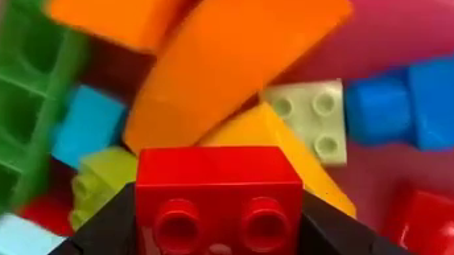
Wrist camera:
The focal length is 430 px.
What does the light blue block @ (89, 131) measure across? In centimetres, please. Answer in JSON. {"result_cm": 2.2}
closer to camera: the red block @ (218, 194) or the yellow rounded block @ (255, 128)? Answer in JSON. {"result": "red block"}
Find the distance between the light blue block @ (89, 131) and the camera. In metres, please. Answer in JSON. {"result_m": 0.168}
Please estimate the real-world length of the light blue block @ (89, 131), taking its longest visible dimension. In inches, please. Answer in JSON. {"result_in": 1.2}
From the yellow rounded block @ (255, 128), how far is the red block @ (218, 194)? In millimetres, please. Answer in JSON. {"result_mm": 76}
